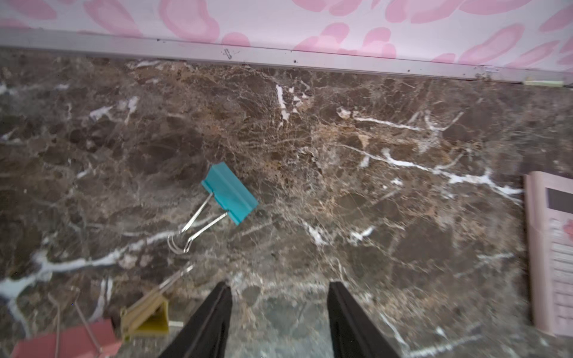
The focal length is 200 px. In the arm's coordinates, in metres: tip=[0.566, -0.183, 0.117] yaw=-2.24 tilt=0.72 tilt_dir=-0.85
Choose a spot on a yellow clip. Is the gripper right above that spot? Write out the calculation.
Yellow clip: at (148, 316)
Going straight down, the gripper lands at: (264, 262)
Offset right in the image ~ -0.078 m
Offset up in the image ~ -0.024 m
Image right, in the arm's axes = (cos(yaw), sin(yaw)) = (cos(-2.24), sin(-2.24)) = (-0.620, -0.784)
Image up, in the arm's axes = (-sin(yaw), cos(yaw)) = (0.784, -0.620)
Move = offset right * image right + offset up * image up = -0.078 * (-0.620, -0.784) + (-0.024) * (0.784, -0.620) = (0.030, 0.076) m
Target = tip + move = (0.566, -0.183) + (0.030, 0.076) = (0.596, -0.107) m
Length of the move = sqrt(0.030**2 + 0.076**2) = 0.082 m
Lined up (within 0.02 m)? 0.082 >= 0.02, so no
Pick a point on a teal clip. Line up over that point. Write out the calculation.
Teal clip: at (229, 193)
Going straight down, the gripper lands at: (264, 262)
Offset right in the image ~ -0.033 m
Offset up in the image ~ 0.056 m
Image right, in the arm's axes = (cos(yaw), sin(yaw)) = (cos(-2.24), sin(-2.24)) = (-0.620, -0.784)
Image up, in the arm's axes = (-sin(yaw), cos(yaw)) = (0.784, -0.620)
Move = offset right * image right + offset up * image up = -0.033 * (-0.620, -0.784) + 0.056 * (0.784, -0.620) = (0.064, -0.009) m
Target = tip + move = (0.566, -0.183) + (0.064, -0.009) = (0.630, -0.192) m
Length of the move = sqrt(0.064**2 + (-0.009)**2) = 0.065 m
Already lined up (within 0.02 m)? 0.065 >= 0.02, so no
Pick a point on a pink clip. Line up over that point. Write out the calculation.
Pink clip: at (68, 342)
Going straight down, the gripper lands at: (264, 262)
Offset right in the image ~ -0.131 m
Offset up in the image ~ -0.042 m
Image right, in the arm's axes = (cos(yaw), sin(yaw)) = (cos(-2.24), sin(-2.24)) = (-0.620, -0.784)
Image up, in the arm's axes = (-sin(yaw), cos(yaw)) = (0.784, -0.620)
Move = offset right * image right + offset up * image up = -0.131 * (-0.620, -0.784) + (-0.042) * (0.784, -0.620) = (0.048, 0.129) m
Target = tip + move = (0.566, -0.183) + (0.048, 0.129) = (0.614, -0.054) m
Length of the move = sqrt(0.048**2 + 0.129**2) = 0.138 m
Already lined up (within 0.02 m)? 0.138 >= 0.02, so no
